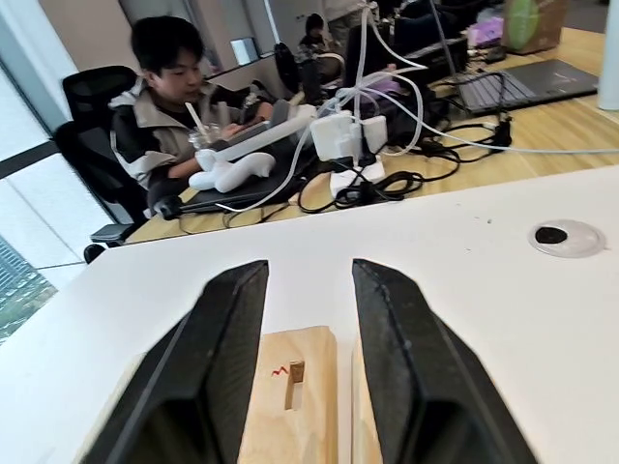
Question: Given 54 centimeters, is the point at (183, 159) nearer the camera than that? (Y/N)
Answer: N

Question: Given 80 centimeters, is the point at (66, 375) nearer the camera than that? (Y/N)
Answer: Y

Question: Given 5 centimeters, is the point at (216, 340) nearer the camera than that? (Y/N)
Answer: N

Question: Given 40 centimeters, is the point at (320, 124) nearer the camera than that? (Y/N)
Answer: N

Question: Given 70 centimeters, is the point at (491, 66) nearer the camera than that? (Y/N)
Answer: N

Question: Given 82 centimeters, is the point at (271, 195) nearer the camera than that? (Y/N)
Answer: Y

